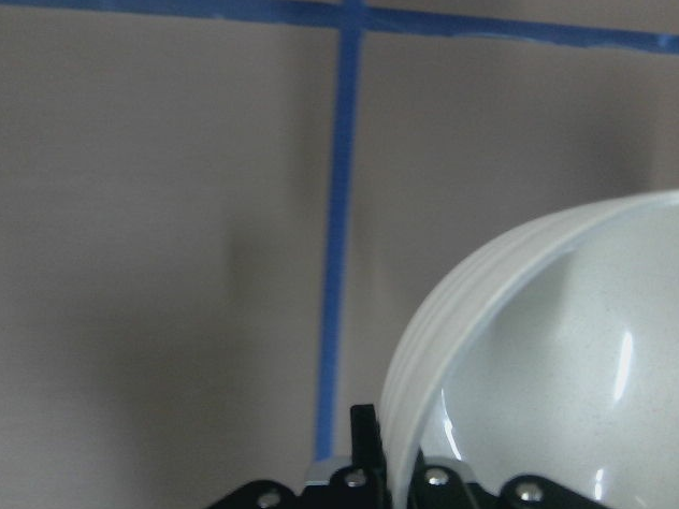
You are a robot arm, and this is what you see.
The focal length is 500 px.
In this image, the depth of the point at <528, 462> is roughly 19 cm.
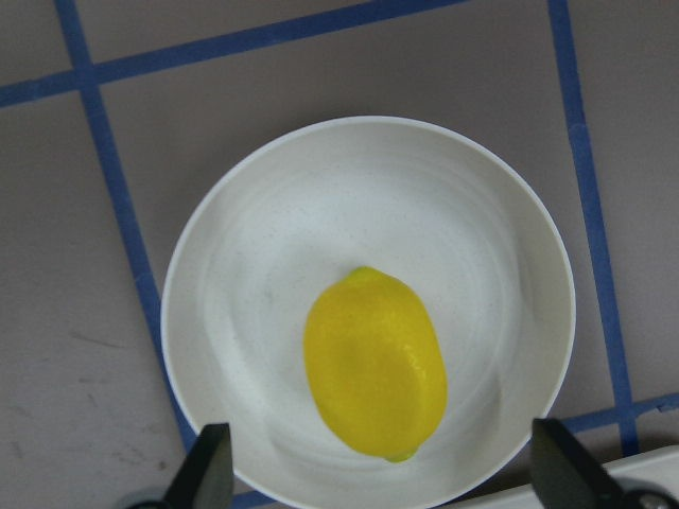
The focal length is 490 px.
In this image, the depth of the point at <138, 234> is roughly 25 cm.
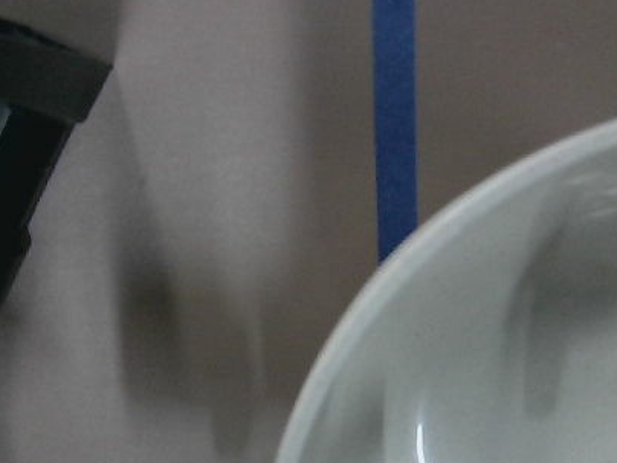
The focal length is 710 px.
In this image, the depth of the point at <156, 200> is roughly 17 cm.
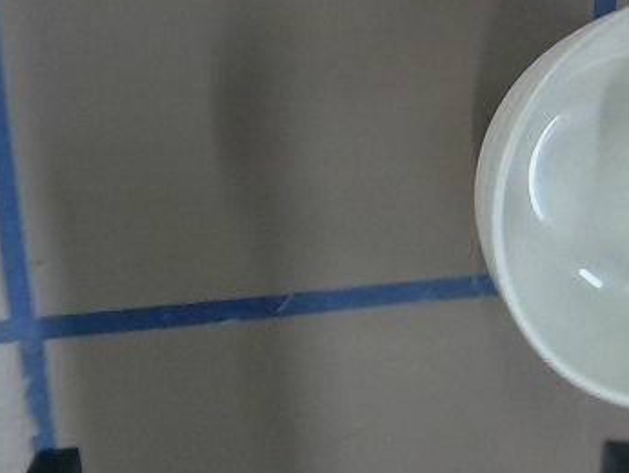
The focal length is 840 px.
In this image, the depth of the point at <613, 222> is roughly 36 cm.
